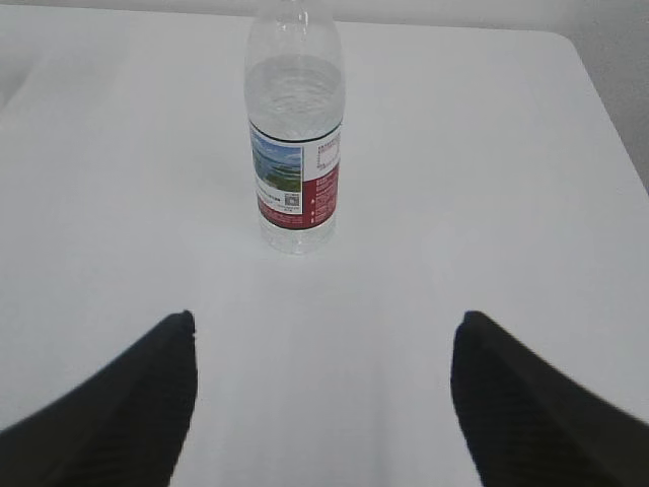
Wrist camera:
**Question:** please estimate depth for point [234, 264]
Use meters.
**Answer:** ~0.377 meters.

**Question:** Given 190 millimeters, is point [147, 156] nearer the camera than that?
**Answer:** No.

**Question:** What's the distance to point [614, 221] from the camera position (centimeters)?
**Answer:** ~43.0 centimeters.

